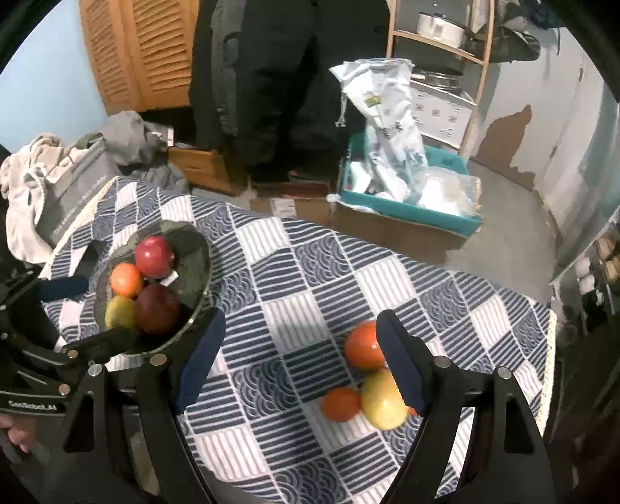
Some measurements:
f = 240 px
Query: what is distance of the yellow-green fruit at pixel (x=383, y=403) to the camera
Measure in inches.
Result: I'd say 8.3 in.
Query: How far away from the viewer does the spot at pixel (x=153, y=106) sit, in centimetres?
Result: It's about 68.7 cm away.
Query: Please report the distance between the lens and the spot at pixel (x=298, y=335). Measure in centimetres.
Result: About 30.7 cm.
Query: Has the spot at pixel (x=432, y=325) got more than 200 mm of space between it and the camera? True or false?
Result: True.
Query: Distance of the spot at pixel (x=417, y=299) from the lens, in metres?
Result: Roughly 0.330 m from the viewpoint.
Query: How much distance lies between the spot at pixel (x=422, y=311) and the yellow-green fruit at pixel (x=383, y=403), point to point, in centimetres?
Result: Approximately 16.3 cm.
